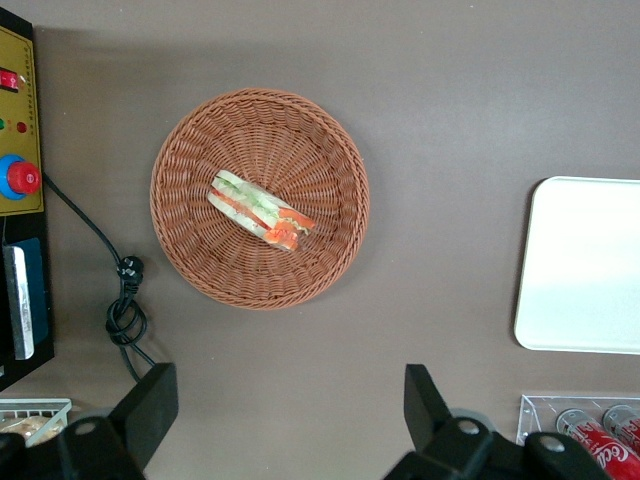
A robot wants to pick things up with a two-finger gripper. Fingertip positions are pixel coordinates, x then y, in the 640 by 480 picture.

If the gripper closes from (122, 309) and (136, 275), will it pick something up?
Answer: No

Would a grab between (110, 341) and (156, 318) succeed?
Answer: Yes

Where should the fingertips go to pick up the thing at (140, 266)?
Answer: [[104, 304], [155, 316]]

